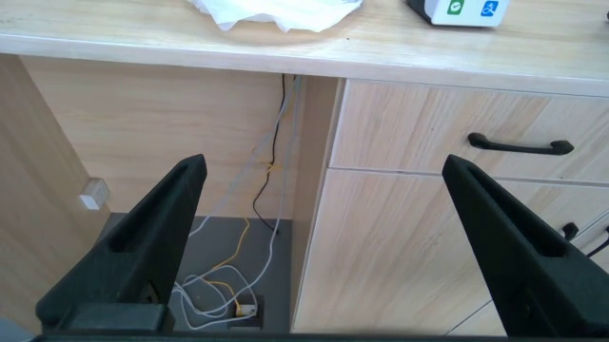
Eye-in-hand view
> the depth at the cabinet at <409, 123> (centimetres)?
It's roughly 37.5 centimetres from the lens.
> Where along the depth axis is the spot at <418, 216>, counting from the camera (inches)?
About 20.2 inches.
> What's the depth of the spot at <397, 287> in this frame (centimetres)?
Close to 68.5 centimetres.
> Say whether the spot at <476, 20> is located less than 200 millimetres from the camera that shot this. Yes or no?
No
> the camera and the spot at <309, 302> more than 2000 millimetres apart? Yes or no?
No
